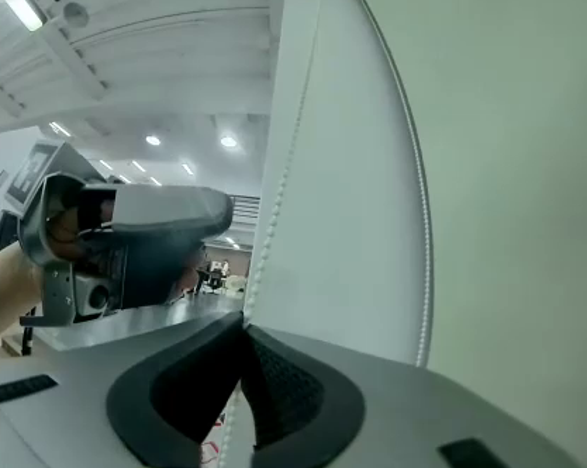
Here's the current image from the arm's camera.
Less than 30 inches between the lens and the spot at (209, 83)? (Y/N) Answer: N
Depth reading at the spot at (273, 151) in inches? Leave out the unit. Answer: 10.8
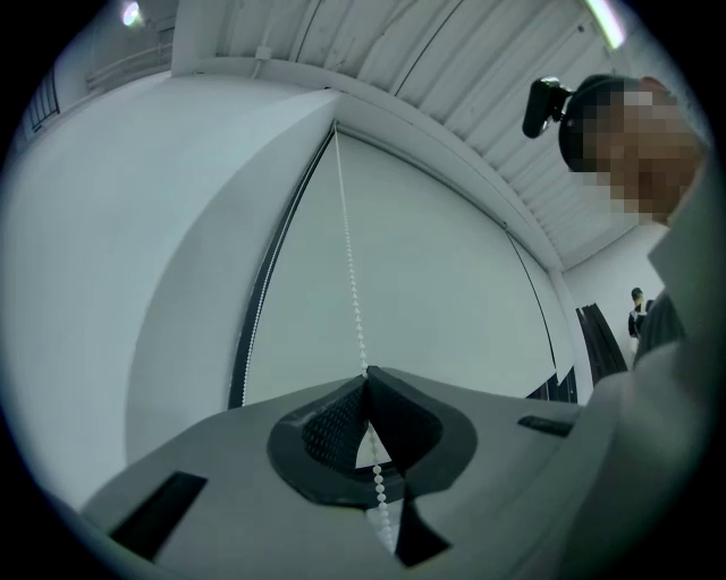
Less than 40 inches between the lens and the spot at (396, 262)? (Y/N) Answer: Y
Depth reading at the spot at (373, 333) in inches? Leave out the unit. Answer: 13.2
